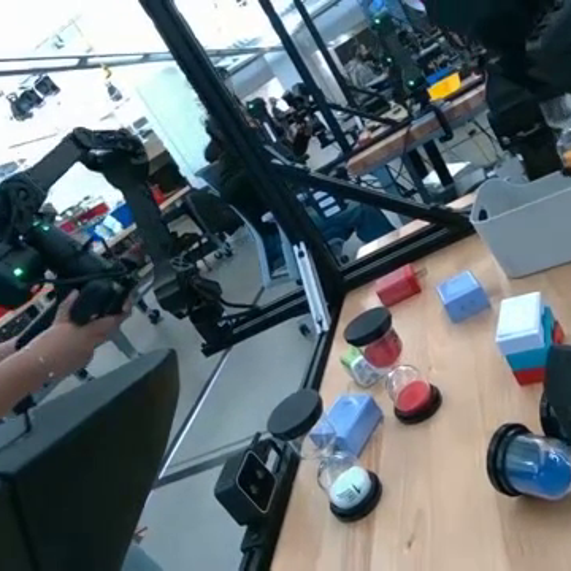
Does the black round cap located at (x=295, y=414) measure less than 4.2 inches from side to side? yes
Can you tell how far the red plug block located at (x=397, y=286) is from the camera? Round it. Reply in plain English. It's 28 inches away.
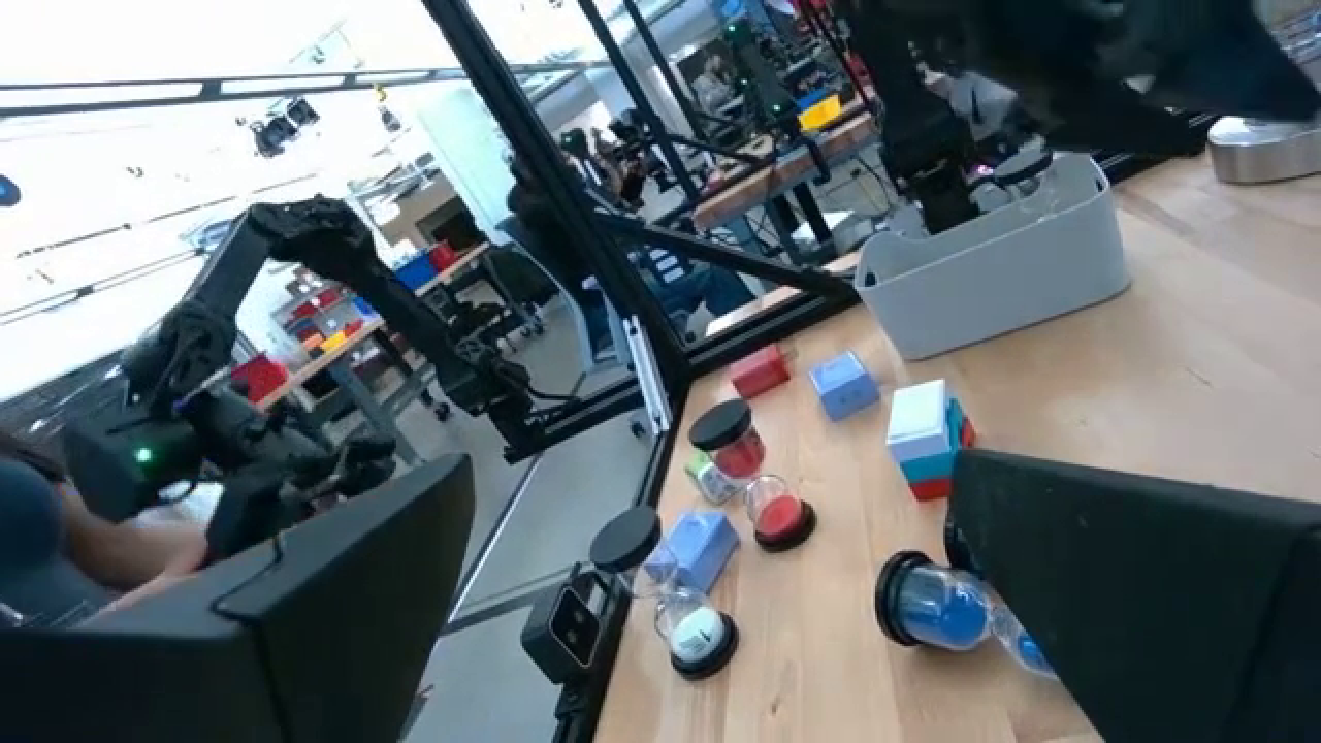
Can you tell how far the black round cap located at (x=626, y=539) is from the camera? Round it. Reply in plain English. It's 15 inches away.
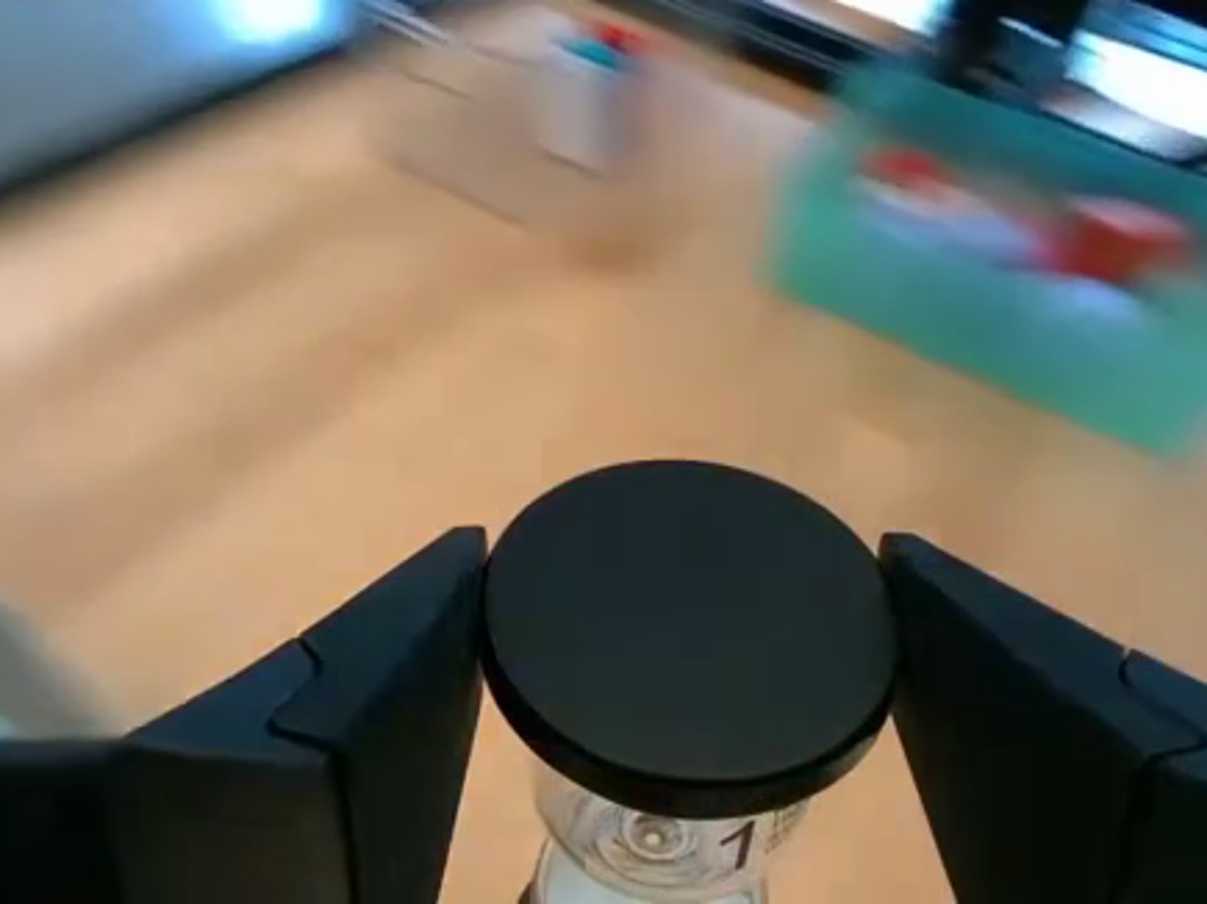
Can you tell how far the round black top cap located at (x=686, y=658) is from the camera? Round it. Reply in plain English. It's 4 inches away.
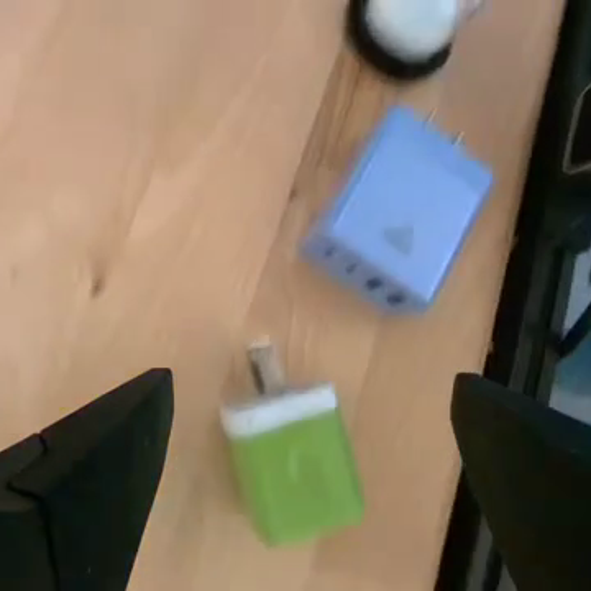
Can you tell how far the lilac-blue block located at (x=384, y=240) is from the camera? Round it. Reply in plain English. It's 7 inches away.
